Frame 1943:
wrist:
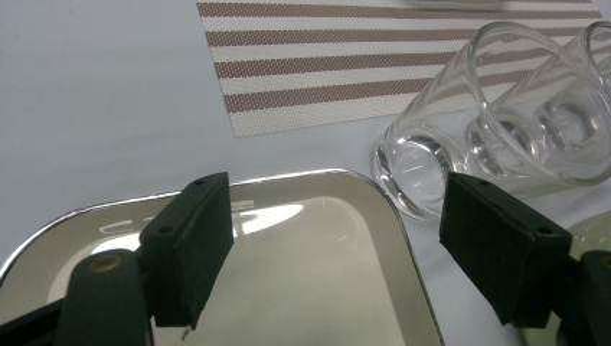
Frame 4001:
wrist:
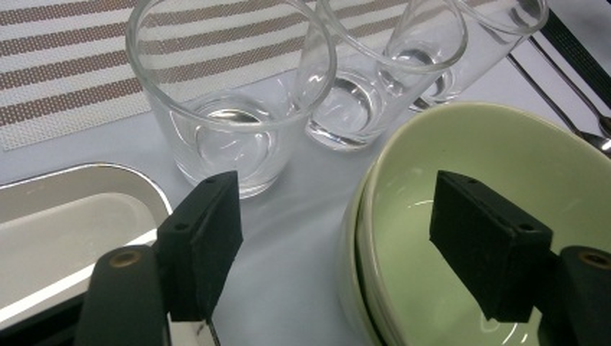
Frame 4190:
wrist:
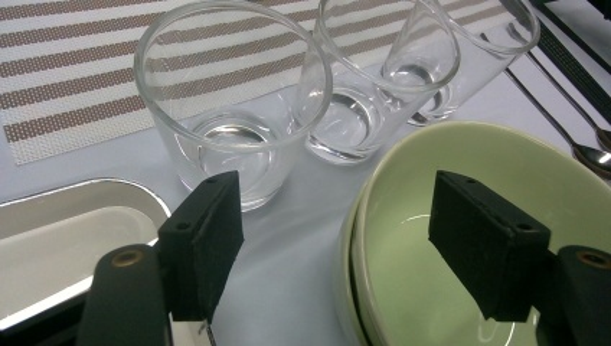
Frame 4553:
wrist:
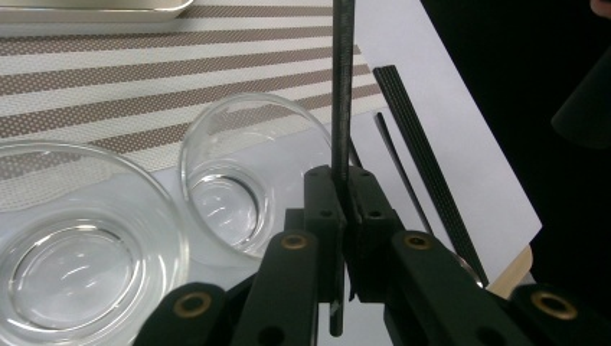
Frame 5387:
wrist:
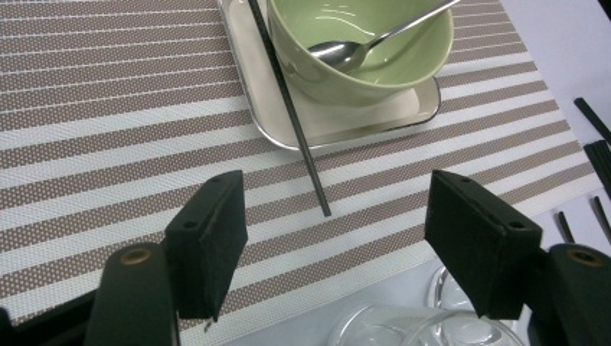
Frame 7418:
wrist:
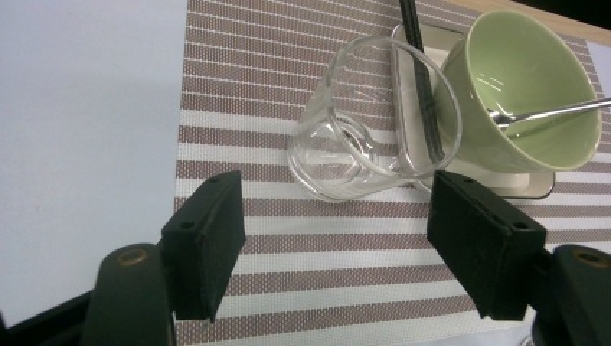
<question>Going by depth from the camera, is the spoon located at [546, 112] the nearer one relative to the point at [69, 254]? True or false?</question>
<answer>False</answer>
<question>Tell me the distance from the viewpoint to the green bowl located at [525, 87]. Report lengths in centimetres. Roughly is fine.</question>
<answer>About 26 cm.</answer>
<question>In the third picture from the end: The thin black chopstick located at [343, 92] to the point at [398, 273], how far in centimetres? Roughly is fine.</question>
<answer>It's about 5 cm.</answer>
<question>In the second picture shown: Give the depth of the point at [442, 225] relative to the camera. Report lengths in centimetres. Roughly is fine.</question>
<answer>10 cm.</answer>
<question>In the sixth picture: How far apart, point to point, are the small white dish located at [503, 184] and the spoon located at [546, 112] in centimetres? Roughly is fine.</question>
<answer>Around 6 cm, point to point.</answer>
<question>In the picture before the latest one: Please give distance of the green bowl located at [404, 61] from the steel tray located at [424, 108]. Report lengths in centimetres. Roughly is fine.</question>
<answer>~4 cm</answer>
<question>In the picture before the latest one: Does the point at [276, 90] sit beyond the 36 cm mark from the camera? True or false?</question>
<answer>False</answer>
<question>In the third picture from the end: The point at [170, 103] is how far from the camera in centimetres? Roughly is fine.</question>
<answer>It's 20 cm away.</answer>
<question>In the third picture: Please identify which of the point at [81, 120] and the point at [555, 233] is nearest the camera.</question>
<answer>The nearer one is the point at [555, 233].</answer>
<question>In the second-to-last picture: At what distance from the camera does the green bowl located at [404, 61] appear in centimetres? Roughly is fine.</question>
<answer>It's 23 cm away.</answer>
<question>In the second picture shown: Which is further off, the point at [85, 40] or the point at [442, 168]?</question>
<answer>That's the point at [85, 40].</answer>
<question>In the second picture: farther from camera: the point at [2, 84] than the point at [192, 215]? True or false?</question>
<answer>True</answer>
